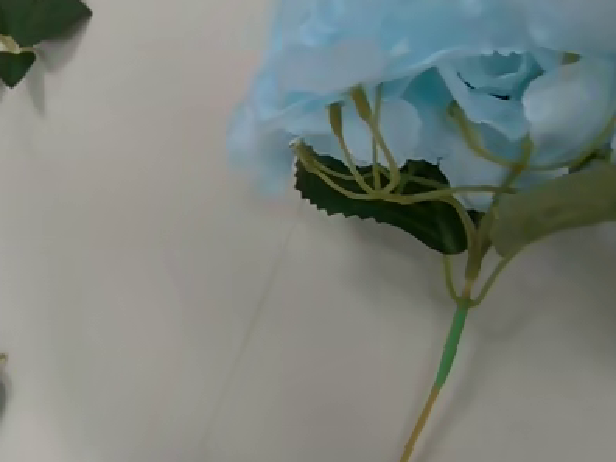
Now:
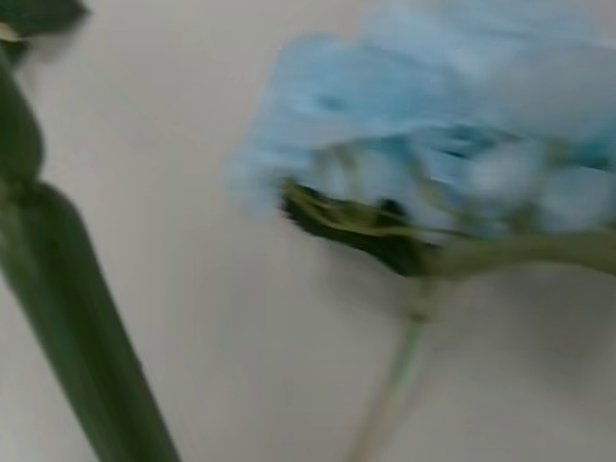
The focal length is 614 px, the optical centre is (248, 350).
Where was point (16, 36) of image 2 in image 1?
[20, 47]
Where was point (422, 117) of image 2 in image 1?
[455, 43]
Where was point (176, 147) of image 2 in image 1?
[184, 140]
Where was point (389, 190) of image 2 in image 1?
[420, 148]
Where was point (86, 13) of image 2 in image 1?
[86, 14]
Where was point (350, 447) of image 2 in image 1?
[392, 458]
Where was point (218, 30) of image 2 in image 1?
[222, 10]
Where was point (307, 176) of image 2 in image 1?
[321, 141]
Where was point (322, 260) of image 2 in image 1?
[348, 247]
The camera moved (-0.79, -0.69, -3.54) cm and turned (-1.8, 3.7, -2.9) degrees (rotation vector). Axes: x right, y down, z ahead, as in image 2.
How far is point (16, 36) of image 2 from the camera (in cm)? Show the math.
Match in image 1: (20, 47)
Lens distortion: small
Corrected for the turn = (20, 47) rotated by (1.8, -3.7, 2.9) degrees = (-14, 2)
Shift in y = 2 - 36 = -34 px
Pixels from centre = 2 - 350 = -348 px
Depth = (focal length * move down - pixels from centre * move ahead) / shift = (614 * (-0.69) - (-348) * (-3.54)) / (-34) = (-423.66 - 1231.92) / (-34) = -1655.58 / (-34) = 48.7 cm
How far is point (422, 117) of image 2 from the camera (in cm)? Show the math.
Match in image 1: (455, 43)
Lens distortion: small
Corrected for the turn = (455, 43) rotated by (1.8, -3.7, 2.9) degrees = (430, 35)
Shift in y = 35 - 117 = -82 px
Pixels from centre = 35 - 350 = -315 px
Depth = (focal length * move down - pixels from centre * move ahead) / shift = (614 * (-0.69) - (-315) * (-3.54)) / (-82) = (-423.66 - 1115.1) / (-82) = -1538.76 / (-82) = 18.8 cm
